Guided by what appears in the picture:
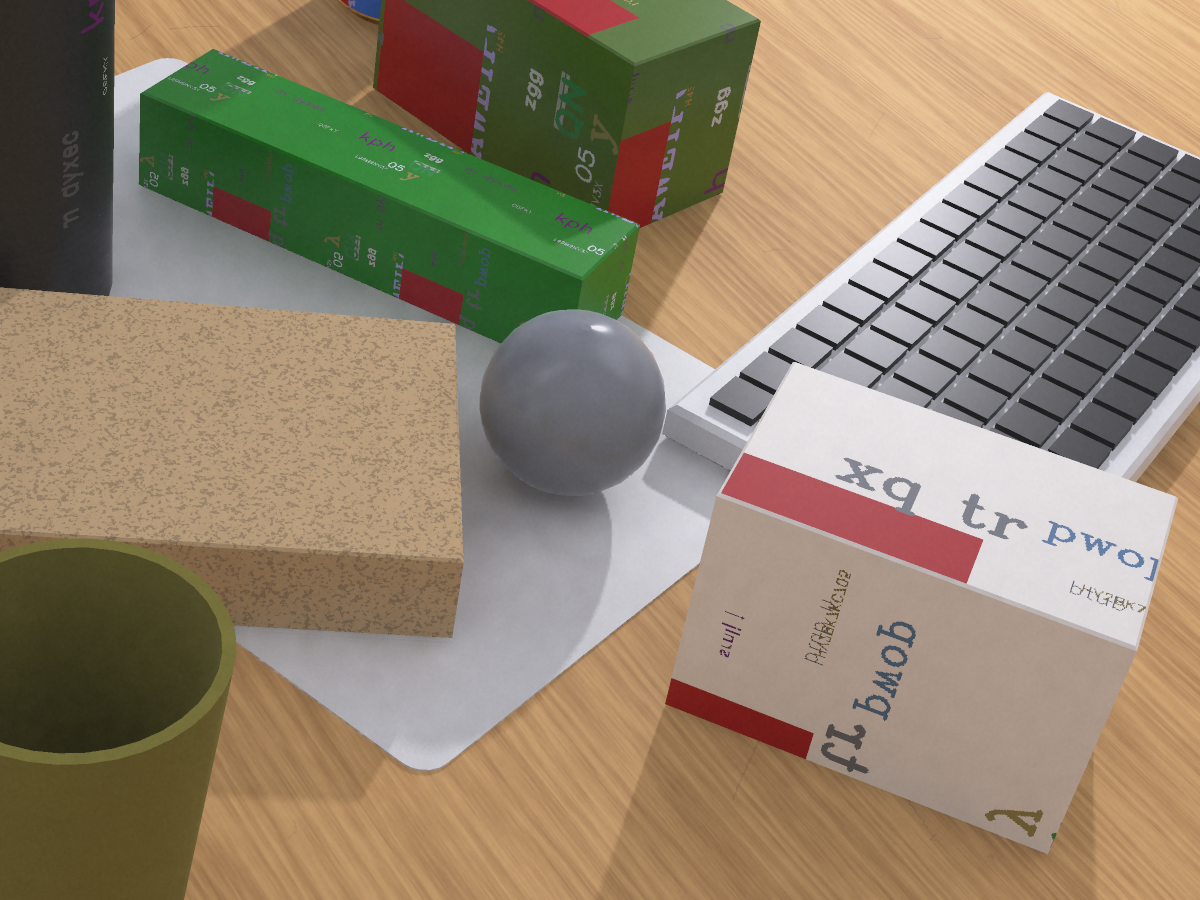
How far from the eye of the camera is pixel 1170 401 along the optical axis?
0.71 m

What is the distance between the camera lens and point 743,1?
92.9 centimetres

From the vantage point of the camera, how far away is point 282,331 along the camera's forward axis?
63.6 cm

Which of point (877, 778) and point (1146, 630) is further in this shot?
point (1146, 630)

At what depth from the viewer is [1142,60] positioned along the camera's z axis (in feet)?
3.10

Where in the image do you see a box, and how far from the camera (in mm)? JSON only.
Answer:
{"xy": [579, 91], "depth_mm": 735}

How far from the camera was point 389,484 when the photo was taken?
58.9 centimetres

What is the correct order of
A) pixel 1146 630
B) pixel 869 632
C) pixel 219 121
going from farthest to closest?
1. pixel 219 121
2. pixel 1146 630
3. pixel 869 632

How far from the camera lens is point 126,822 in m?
0.43

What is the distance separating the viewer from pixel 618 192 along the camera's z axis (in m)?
0.75

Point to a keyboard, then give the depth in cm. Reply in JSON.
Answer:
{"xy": [1006, 301], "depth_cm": 73.7}

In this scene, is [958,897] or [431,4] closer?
[958,897]

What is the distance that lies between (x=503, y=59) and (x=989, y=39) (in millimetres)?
280

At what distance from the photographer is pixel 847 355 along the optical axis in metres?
0.70

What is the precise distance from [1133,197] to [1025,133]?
0.05 m

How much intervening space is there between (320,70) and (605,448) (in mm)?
283

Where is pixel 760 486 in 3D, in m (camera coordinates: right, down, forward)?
(0.041, 0.009, 0.537)

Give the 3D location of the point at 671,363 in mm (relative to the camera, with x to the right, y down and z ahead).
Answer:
(24, -29, 706)

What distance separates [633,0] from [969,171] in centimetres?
15.6
